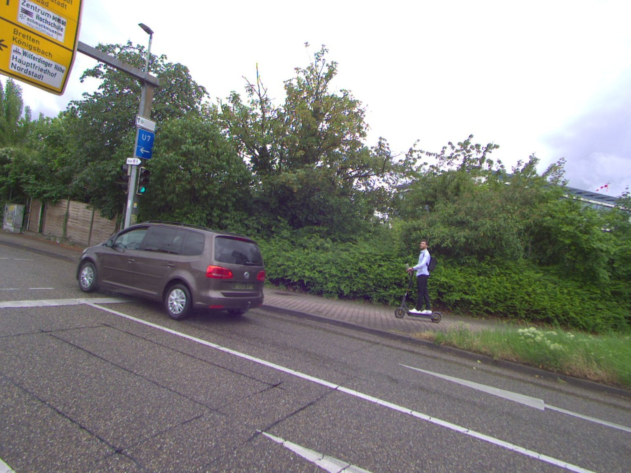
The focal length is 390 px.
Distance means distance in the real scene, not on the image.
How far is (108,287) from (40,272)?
378 centimetres

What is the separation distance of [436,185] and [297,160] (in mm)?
5950

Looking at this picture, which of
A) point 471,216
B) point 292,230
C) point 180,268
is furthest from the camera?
point 292,230

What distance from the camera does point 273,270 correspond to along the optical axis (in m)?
7.18

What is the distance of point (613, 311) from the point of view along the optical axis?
1192 cm

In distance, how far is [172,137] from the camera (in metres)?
12.3

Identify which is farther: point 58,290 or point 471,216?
point 471,216

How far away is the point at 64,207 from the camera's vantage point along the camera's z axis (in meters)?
18.2

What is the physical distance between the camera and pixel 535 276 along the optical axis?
39.1 feet

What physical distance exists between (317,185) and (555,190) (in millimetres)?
9314

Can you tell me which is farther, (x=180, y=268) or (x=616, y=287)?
(x=616, y=287)

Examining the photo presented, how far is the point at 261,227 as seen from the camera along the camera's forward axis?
50.1 ft

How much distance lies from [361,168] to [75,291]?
11.2m

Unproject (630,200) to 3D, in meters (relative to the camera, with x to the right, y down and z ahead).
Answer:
(12.15, -1.36, 14.99)

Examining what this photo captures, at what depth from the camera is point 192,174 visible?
12.4m

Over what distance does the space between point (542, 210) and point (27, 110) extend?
2615 cm

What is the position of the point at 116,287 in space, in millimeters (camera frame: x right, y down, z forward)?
(-3774, 939, 7387)

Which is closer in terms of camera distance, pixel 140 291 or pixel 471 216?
pixel 140 291

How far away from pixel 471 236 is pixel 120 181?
44.0 ft

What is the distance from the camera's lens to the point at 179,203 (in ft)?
45.2

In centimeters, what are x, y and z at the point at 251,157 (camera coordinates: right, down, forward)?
(-294, -349, 1798)

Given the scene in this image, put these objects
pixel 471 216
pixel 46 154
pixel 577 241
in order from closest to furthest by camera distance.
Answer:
pixel 577 241 < pixel 471 216 < pixel 46 154

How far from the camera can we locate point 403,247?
12626 millimetres
